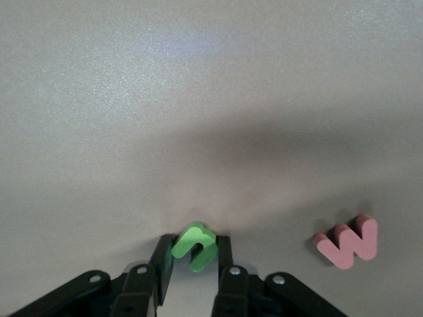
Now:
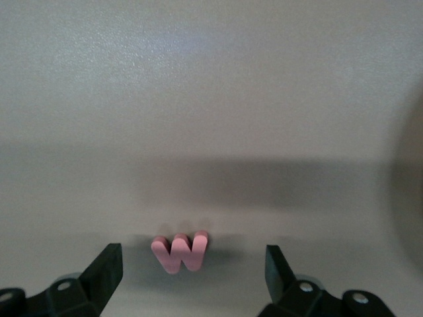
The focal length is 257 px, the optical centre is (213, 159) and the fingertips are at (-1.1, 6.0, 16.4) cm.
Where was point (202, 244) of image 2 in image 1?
[372, 227]
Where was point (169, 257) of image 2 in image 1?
[340, 253]
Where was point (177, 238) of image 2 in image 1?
[343, 230]
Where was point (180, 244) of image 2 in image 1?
[349, 235]
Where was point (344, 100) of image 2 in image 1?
out of view
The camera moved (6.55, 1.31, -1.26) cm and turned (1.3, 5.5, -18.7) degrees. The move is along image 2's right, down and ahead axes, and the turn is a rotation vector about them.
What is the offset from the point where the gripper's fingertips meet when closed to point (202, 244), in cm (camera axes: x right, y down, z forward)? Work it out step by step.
Match in image 1: (372, 227)
Lens distortion: small
Without the rotation = (372, 227) rotated by (-1.3, -5.5, 18.7) degrees = (312, 272)
Disparity in x = 312 − 202 = 110 px
Pixels from centre = 312 − 213 = 99 px
Depth = (focal length × move right − pixels from centre × move ahead) / disparity = (257 × 6.55 − 99 × (-1.26)) / 110 = (1683.35 − (-124.74)) / 110 = 1808.09 / 110 = 16.4 cm
Right of the camera = (x − centre x) × depth / focal length = (202 − 213) × 16.4 / 257 = -0.7 cm
Down from the camera = (y − centre y) × depth / focal length = (244 − 159) × 16.4 / 257 = 5.4 cm
From the fingertips = (right, down, depth) − fingertips = (-0.7, 5.4, 16.4) − (-1.1, 6.0, 16.4) = (0.4, -0.6, 0.0) cm
Would closing now pinch that exact spot? yes
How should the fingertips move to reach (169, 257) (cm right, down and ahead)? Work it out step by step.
Match in image 1: (340, 253)
Lens distortion: small
Without the rotation = (340, 253) rotated by (-1.3, -5.5, 18.7) degrees = (276, 287)
Disparity in x = 276 − 169 = 107 px
Pixels from centre = 276 − 213 = 63 px
Depth = (focal length × move right − pixels from centre × move ahead) / disparity = (257 × 6.55 − 63 × (-1.26)) / 107 = (1683.35 − (-79.38)) / 107 = 1762.73 / 107 = 16.5 cm
Right of the camera = (x − centre x) × depth / focal length = (169 − 213) × 16.5 / 257 = -2.8 cm
Down from the camera = (y − centre y) × depth / focal length = (257 − 159) × 16.5 / 257 = 6.3 cm
From the fingertips = (right, down, depth) − fingertips = (-2.8, 6.3, 16.5) − (-1.1, 6.0, 16.4) = (-1.7, 0.3, 0.1) cm
Would closing now pinch that exact spot? yes
